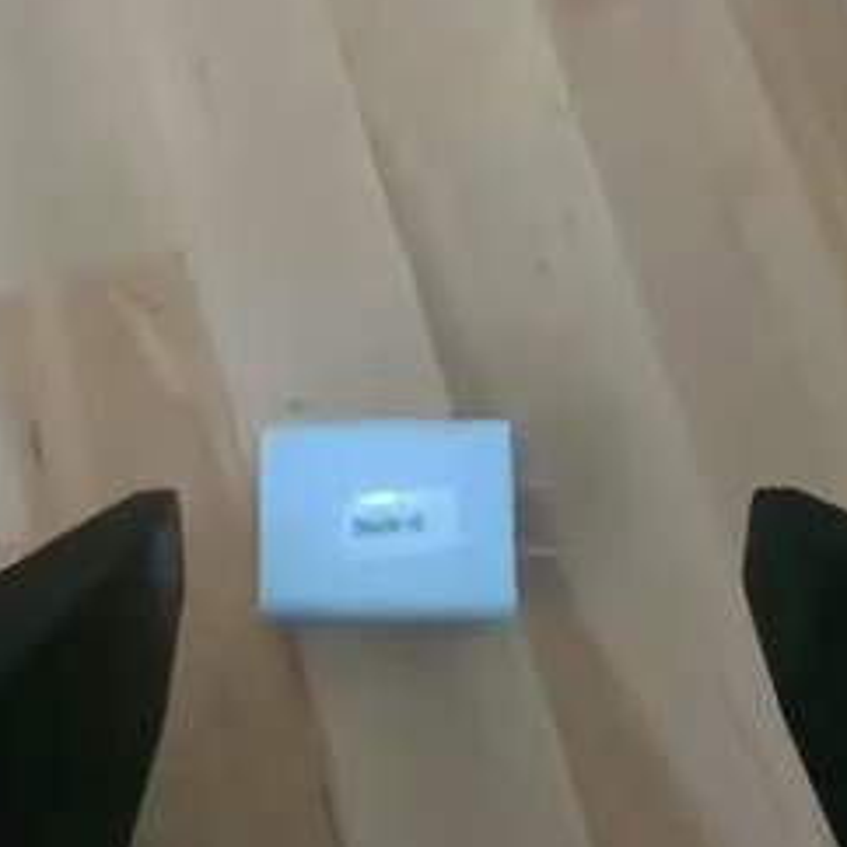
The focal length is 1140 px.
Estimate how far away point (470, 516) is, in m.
0.203
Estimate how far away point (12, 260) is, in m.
0.226
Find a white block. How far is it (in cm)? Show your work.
Pixel: (386, 491)
Edge pixels: (260, 519), (512, 519)
Apparent span = 512 - 260 = 252 px
Actual span ≈ 4.5 cm
Distance = focal length * actual span / apparent span = 1140 * 4.5 / 252 = 20.4 cm
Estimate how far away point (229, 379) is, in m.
0.226
